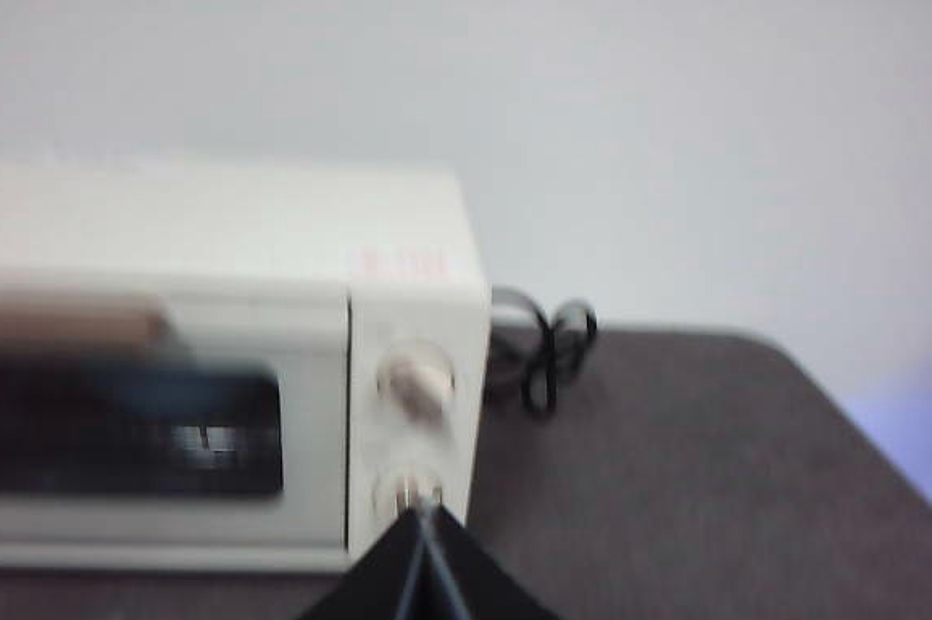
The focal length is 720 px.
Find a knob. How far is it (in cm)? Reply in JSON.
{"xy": [418, 379], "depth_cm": 34.1}
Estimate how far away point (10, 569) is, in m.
0.438
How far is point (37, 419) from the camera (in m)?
0.346
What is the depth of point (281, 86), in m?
0.644
